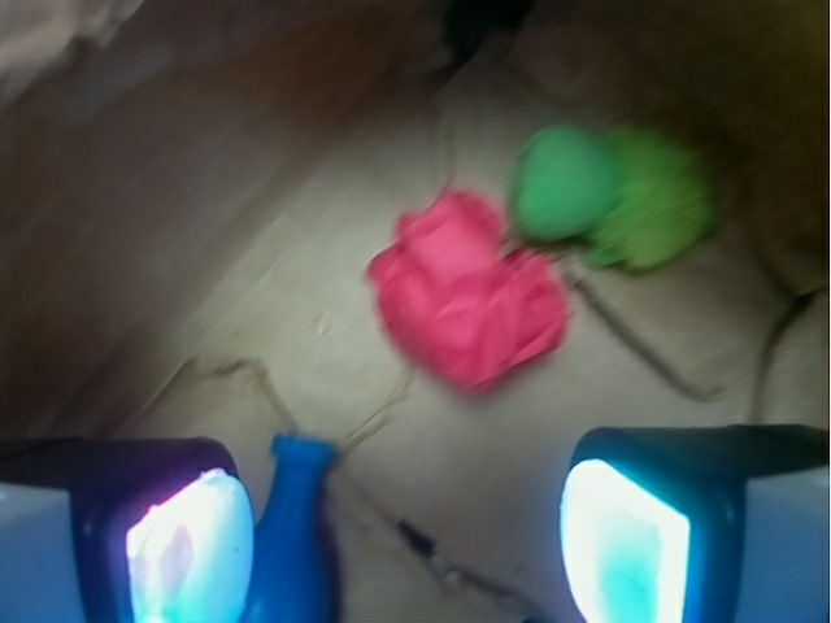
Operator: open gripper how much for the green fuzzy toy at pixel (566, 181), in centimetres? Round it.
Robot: approx. 3 cm
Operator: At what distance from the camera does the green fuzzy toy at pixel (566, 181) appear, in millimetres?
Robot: approx. 125 mm
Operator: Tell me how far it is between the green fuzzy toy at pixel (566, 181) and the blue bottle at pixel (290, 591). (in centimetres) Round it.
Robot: approx. 14 cm
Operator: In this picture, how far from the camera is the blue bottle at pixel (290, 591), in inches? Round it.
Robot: approx. 4 in
